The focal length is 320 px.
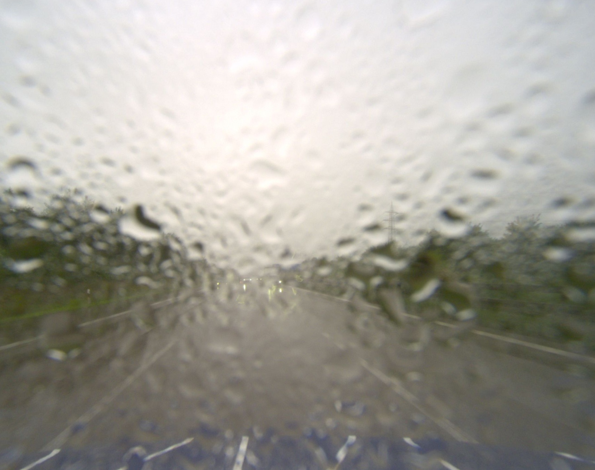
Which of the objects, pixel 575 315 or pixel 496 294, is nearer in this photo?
pixel 575 315

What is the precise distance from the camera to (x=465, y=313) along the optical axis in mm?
10203

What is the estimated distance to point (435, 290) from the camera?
1362 centimetres

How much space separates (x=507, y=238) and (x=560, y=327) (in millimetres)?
40239

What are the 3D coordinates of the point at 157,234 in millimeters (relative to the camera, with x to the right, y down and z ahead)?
(-29773, -191, 63140)

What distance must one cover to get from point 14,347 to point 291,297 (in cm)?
1742

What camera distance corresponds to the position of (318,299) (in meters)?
20.0

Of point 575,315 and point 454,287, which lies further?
point 454,287

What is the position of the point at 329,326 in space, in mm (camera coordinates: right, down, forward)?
(913, 2823, 9672)

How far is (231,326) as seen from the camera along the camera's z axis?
9.61 meters

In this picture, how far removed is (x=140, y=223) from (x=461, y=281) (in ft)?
140

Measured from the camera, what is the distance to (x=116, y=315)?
1294 centimetres

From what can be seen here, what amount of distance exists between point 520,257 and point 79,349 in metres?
45.5

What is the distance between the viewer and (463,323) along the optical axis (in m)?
10.3

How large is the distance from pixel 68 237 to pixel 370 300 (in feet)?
96.3

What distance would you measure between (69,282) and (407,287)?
939 inches

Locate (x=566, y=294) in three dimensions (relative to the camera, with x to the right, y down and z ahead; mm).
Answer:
(5815, 1410, 7959)

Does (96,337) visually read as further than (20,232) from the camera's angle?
No

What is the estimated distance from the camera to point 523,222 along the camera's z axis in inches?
1682

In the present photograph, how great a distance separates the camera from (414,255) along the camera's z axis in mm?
72060

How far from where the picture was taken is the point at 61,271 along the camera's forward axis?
20676 millimetres

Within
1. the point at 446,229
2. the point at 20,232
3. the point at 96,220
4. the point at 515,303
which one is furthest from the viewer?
the point at 446,229

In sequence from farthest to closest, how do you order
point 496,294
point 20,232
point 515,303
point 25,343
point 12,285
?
point 20,232 > point 12,285 > point 496,294 > point 515,303 > point 25,343
